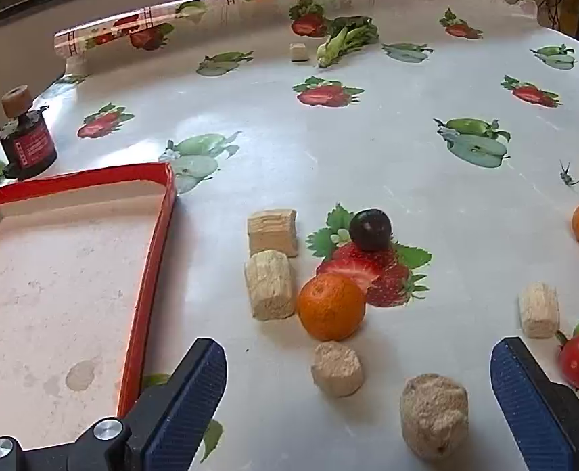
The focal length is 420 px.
- From where this photo was taken, how far away is the surface at (x=164, y=233), in inches?
- 8.7 inches
- Estimate the camera's range to the surface at (x=352, y=307). [inches]
- 6.7 inches
- For the surface at (x=219, y=15) and the surface at (x=358, y=143), whose distance to the camera is larger?
- the surface at (x=219, y=15)
- Along the viewing direction, how far away is the surface at (x=255, y=198), in inches?
- 9.8 inches
- How far does the camera sit from the surface at (x=73, y=377), in inches?
- 6.4 inches
- Give me the range from the camera to the surface at (x=20, y=74). [inches]
- 46.2 inches
- How far is the surface at (x=73, y=377) to the surface at (x=352, y=307), in inches?
- 5.1 inches
